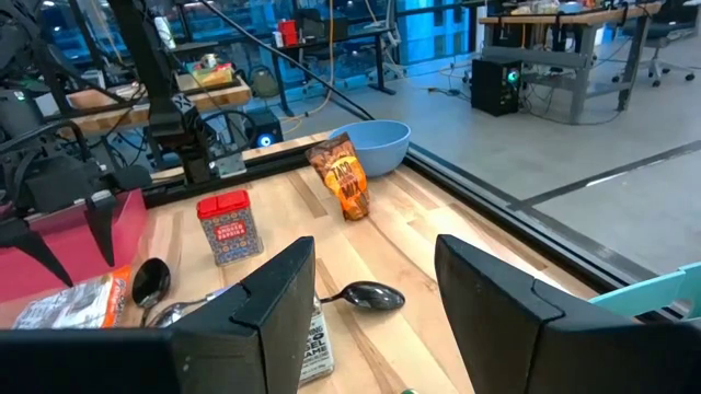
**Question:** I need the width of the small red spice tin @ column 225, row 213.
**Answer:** Around 5.9 centimeters.

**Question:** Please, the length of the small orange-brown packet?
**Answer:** Around 12.1 centimeters.

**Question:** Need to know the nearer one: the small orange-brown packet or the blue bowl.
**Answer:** The small orange-brown packet.

